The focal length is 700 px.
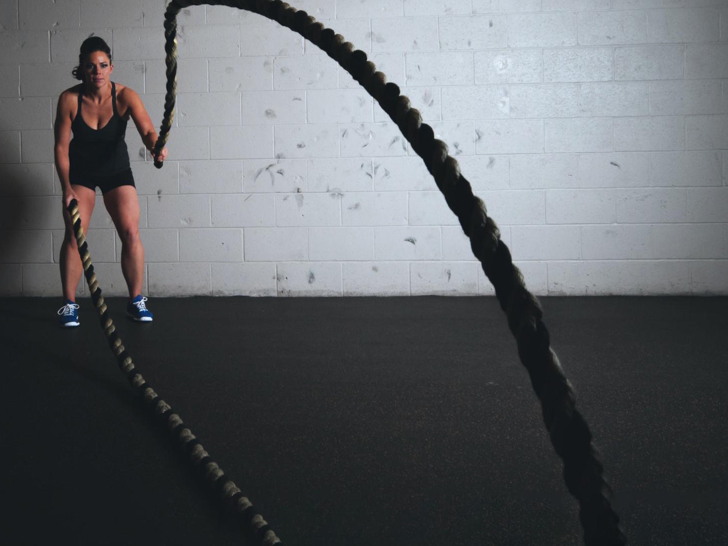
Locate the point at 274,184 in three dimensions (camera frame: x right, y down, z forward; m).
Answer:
(-0.55, -0.55, 4.29)

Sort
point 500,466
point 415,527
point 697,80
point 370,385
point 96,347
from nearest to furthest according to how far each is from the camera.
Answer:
1. point 415,527
2. point 500,466
3. point 370,385
4. point 96,347
5. point 697,80

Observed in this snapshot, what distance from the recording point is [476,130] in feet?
13.8

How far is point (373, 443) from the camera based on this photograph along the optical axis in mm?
1648

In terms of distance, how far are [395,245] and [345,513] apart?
3.08 meters

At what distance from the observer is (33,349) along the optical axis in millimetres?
2795

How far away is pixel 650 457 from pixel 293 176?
308 centimetres

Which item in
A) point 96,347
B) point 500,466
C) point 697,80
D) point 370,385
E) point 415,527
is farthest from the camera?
point 697,80

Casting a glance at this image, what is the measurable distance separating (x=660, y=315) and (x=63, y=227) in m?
3.50

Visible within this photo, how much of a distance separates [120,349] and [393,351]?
106cm

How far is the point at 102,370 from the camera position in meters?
2.43

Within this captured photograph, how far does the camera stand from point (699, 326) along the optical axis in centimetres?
325

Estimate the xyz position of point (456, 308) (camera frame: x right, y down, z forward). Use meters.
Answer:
(0.50, 0.19, 3.83)

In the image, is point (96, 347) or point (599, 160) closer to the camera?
point (96, 347)

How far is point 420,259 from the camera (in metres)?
4.27

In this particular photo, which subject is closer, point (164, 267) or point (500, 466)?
point (500, 466)

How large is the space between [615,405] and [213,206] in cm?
295

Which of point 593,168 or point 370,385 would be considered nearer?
point 370,385

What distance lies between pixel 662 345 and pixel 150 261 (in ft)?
9.71

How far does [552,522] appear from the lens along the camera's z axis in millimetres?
1222

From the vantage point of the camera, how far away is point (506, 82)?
418 cm

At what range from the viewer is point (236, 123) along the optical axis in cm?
428

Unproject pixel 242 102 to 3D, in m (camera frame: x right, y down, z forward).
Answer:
(-0.75, -1.04, 4.27)
